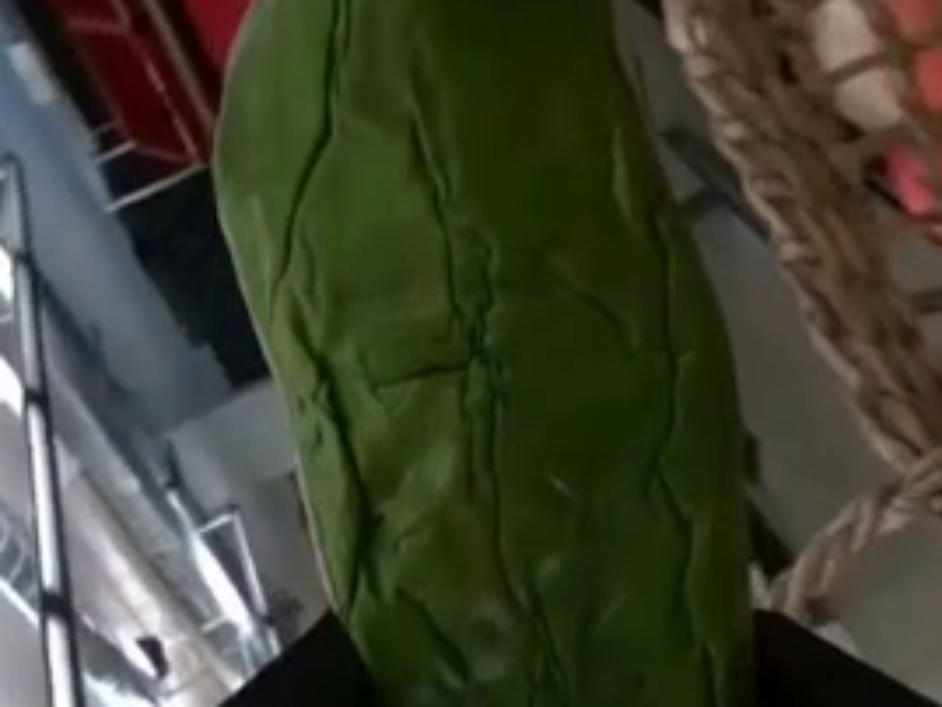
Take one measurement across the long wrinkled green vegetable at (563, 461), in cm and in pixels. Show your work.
Real span ≈ 3.3 cm
Edge pixels: (316, 520), (735, 421)
Span in pixels = √((735 - 316)² + (520 - 421)²) = 431 px
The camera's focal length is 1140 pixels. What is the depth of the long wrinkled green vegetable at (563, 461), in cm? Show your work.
Distance from the camera = focal length × real span / span in pixels = 1140 × 3.3 / 431 = 8.7 cm
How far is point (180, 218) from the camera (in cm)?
521.2
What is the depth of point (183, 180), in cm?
511.6
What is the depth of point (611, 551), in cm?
8.6
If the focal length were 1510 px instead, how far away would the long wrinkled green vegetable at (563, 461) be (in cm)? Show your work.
Distance from the camera = focal length × real span / span in pixels = 1510 × 3.3 / 431 = 11.6 cm
